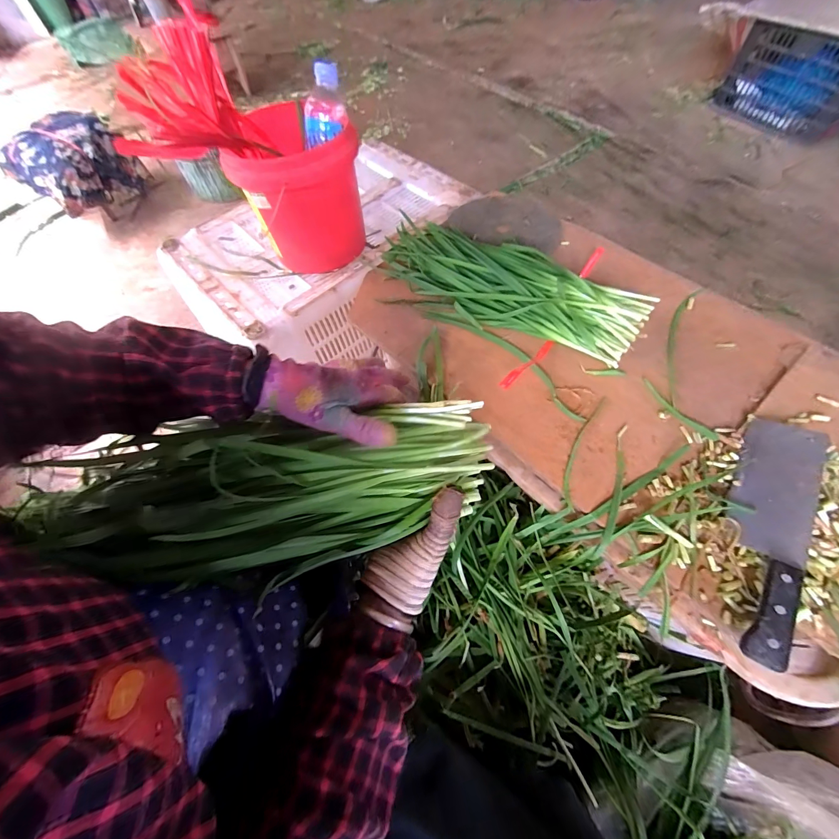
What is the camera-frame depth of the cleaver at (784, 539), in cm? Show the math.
Edge pixels: (792, 424), (749, 659)
True size parallel to the image plane ≈ 24.9 cm
Apparent size = √((792 − 749)² + (659 − 424)²) = 239 px
Focal length ≈ 360 px
Distance = focal length × true size ÷ apparent size = 360 × 24.9 ÷ 239 = 37.5 cm
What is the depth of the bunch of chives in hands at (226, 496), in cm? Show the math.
Edge pixels: (14, 520), (482, 484)
True size parallel to the image plane ≈ 40.1 cm
Apparent size = √((482 − 14)² + (520 − 484)²) = 469 px
Distance = focal length × true size ÷ apparent size = 360 × 40.1 ÷ 469 = 30.8 cm
